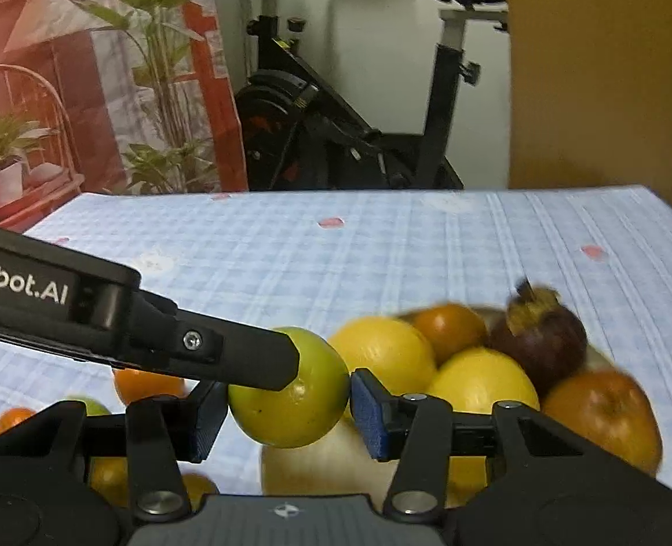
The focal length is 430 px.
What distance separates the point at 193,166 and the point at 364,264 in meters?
0.942

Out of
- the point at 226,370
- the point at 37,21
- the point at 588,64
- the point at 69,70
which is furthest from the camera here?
the point at 69,70

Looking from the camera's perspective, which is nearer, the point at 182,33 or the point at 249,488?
the point at 249,488

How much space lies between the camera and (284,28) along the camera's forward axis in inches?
44.51

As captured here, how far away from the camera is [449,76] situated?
0.883 m

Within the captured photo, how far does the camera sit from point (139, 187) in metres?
1.049

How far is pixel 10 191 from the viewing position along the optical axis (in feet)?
2.532

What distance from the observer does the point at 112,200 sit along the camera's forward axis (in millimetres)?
588

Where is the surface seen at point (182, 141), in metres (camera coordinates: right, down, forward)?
(-0.416, -0.366, 1.104)

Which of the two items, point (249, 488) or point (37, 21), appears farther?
point (37, 21)

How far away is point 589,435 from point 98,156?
1104 millimetres

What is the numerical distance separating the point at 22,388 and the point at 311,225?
0.313 metres

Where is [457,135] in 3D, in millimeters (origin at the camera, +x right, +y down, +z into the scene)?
(372, -411, 1226)

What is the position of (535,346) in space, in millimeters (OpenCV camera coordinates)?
(99, 35, 195)

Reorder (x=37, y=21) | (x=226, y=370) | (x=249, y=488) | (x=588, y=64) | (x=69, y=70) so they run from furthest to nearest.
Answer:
(x=69, y=70) → (x=37, y=21) → (x=588, y=64) → (x=249, y=488) → (x=226, y=370)

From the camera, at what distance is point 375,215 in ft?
1.482

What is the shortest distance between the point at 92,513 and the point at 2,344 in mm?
370

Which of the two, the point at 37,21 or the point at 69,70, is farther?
the point at 69,70

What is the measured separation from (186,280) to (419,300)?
20.3cm

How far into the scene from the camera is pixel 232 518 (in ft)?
0.174

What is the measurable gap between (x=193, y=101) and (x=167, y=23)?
0.240 meters

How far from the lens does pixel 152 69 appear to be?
0.965 m

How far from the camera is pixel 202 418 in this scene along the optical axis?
3.89 inches
